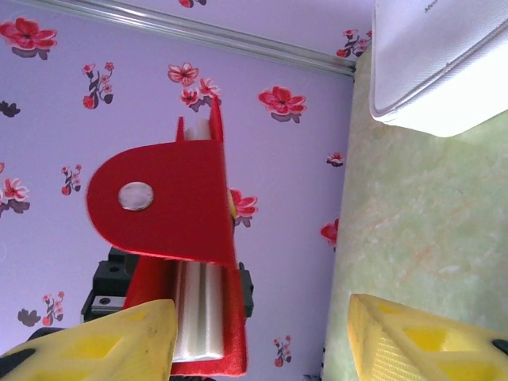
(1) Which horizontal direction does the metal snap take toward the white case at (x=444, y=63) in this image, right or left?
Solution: right
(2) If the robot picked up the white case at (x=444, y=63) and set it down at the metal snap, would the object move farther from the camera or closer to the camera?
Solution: closer
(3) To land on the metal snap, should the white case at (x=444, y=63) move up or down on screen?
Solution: down
